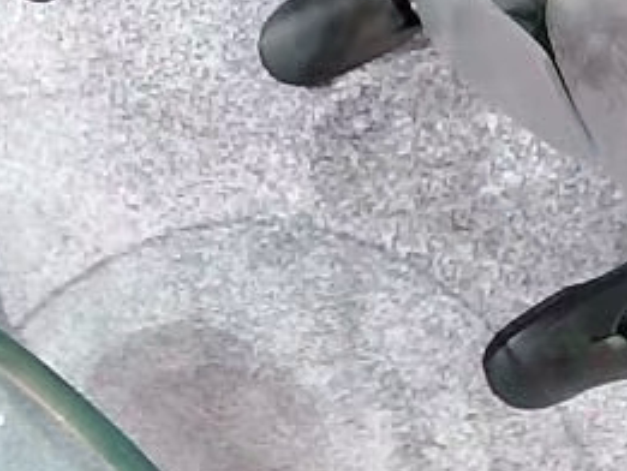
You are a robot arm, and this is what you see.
Seen from the camera, the spot at pixel (575, 460) lies at a depth of 67.2 centimeters.
In this photo, of the spot at pixel (121, 68) and the spot at pixel (222, 388), the more distant one is the spot at pixel (222, 388).
The spot at pixel (416, 467) and the spot at pixel (234, 142) differ in depth, and the closer of them is the spot at pixel (234, 142).
The spot at pixel (565, 207) lies at roughly 60.1 centimeters from the camera.
The spot at pixel (546, 306) is at a depth of 61.8 centimeters.
A straight line from the spot at pixel (546, 306) to the spot at pixel (575, 460) would be 13.7 centimeters long.
